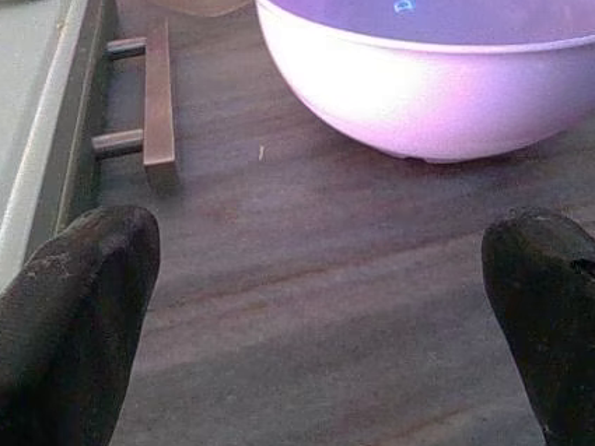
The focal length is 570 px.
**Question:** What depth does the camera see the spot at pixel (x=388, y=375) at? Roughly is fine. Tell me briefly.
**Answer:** Looks like 14 centimeters.

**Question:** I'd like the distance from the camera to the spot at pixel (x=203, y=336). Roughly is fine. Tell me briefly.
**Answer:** 15 centimeters.

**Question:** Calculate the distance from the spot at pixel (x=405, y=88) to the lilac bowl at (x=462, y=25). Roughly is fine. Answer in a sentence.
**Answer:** They're about 11 centimeters apart.

